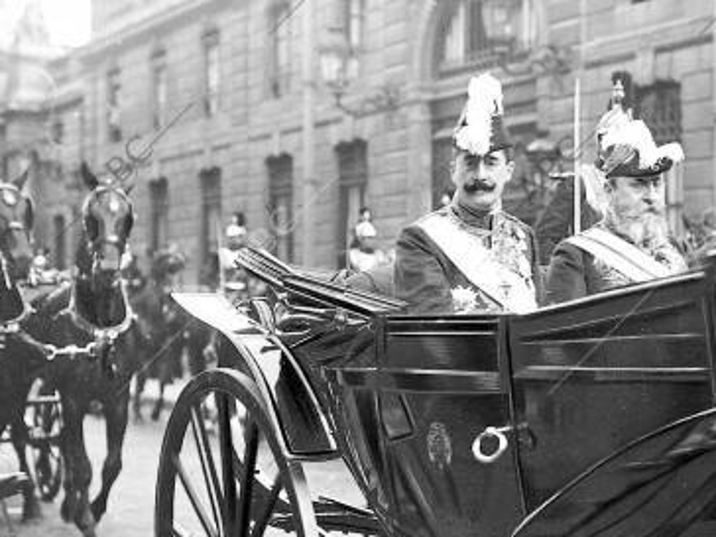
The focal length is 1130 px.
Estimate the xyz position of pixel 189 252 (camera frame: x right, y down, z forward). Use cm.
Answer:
(-82, -8, 554)

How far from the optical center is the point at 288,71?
4.78 m

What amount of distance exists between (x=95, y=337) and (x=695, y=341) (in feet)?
14.5

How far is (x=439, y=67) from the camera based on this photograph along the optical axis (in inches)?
162

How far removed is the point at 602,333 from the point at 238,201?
3.04m

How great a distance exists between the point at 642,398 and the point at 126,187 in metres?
3.74

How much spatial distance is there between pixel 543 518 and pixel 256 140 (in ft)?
9.82

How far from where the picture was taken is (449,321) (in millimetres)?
2488

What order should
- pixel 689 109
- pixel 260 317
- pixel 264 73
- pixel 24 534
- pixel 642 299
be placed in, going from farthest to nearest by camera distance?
pixel 24 534
pixel 264 73
pixel 260 317
pixel 689 109
pixel 642 299

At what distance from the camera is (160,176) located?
17.4 feet

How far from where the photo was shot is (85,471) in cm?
589

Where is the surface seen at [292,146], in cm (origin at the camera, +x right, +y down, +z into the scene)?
(-27, -51, 471)

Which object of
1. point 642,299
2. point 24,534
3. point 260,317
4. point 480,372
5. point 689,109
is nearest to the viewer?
point 642,299

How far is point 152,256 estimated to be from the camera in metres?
5.80

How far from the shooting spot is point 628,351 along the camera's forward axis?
6.76ft

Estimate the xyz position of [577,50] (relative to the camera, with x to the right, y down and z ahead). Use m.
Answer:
(0.68, -0.68, 3.49)

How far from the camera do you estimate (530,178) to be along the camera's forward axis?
378 centimetres

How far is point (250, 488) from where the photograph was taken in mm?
3193

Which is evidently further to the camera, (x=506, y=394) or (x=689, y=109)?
(x=689, y=109)

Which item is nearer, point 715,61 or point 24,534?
point 715,61

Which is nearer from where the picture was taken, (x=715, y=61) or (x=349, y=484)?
(x=715, y=61)

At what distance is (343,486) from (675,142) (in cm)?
445

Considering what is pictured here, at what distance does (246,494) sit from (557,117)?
1.52 meters
